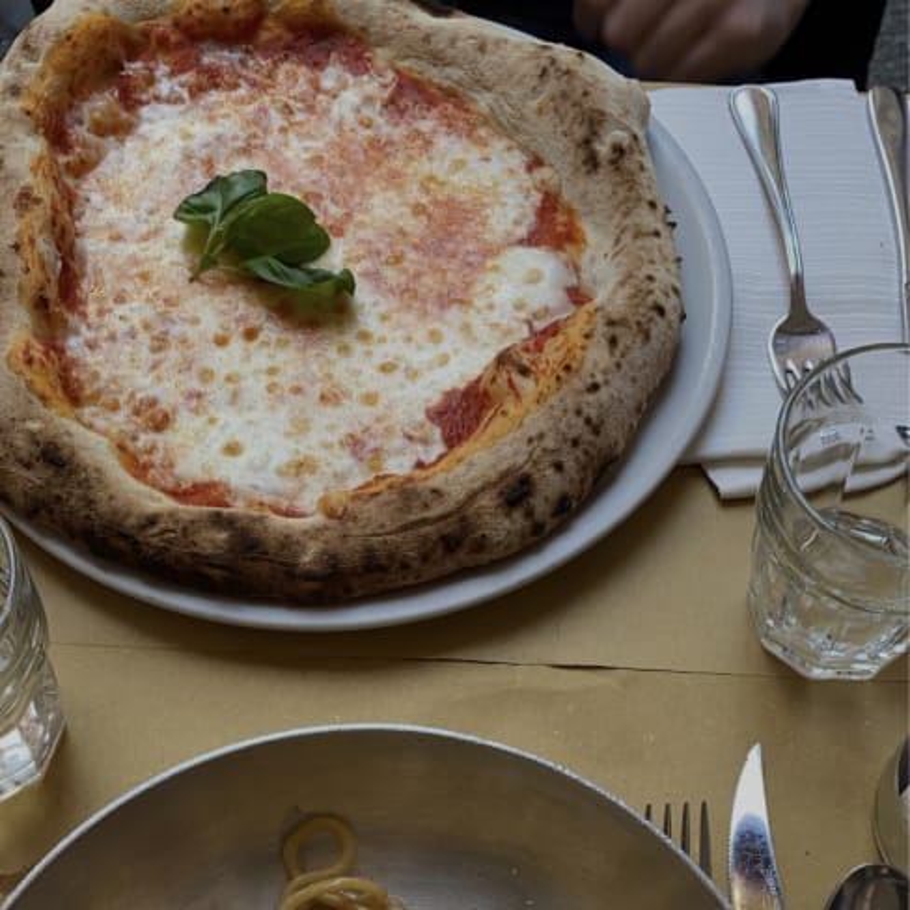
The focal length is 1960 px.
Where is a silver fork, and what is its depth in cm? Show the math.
Pixel: (767, 161)
Endpoints: (752, 86), (804, 373)
Span in pixels = sqrt((804 - 752)^2 + (373 - 86)^2) = 292 px
Real span: about 14.0 cm
Distance = focal length * real span / span in pixels = 1960 * 14.0 / 292 = 94.0 cm
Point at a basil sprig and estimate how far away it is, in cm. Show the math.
Pixel: (261, 235)
Endpoints: (193, 194), (353, 289)
Span in pixels = sqrt((353 - 193)^2 + (289 - 194)^2) = 186 px
Real span: about 8.5 cm
Distance = focal length * real span / span in pixels = 1960 * 8.5 / 186 = 89.6 cm
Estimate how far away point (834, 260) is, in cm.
93.2
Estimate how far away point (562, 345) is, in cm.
85.6
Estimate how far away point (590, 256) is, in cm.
90.8
